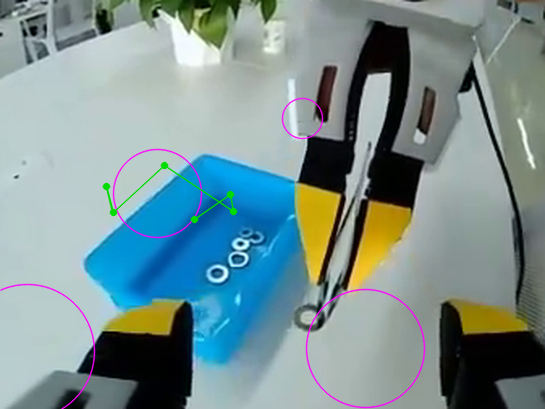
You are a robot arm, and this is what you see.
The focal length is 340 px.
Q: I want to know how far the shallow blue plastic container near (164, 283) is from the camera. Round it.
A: The image puts the shallow blue plastic container near (164, 283) at a depth of 28cm.
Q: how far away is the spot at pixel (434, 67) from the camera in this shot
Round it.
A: Looking through the camera, the spot at pixel (434, 67) is about 13cm away.
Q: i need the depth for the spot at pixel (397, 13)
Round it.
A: The spot at pixel (397, 13) has a depth from the camera of 13cm.
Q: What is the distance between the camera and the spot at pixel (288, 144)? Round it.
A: The z-distance from the camera to the spot at pixel (288, 144) is 44cm.
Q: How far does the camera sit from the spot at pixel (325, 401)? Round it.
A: The distance from the camera to the spot at pixel (325, 401) comes out to 21cm.
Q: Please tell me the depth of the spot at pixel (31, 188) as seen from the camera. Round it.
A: From the viewpoint of this photo, the spot at pixel (31, 188) is 37cm away.
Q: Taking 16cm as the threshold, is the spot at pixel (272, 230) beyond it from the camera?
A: yes
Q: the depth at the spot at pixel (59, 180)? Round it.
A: The depth of the spot at pixel (59, 180) is 38cm.
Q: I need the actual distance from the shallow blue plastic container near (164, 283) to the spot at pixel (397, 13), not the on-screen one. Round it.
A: The shallow blue plastic container near (164, 283) and the spot at pixel (397, 13) sit about 26cm from each other.
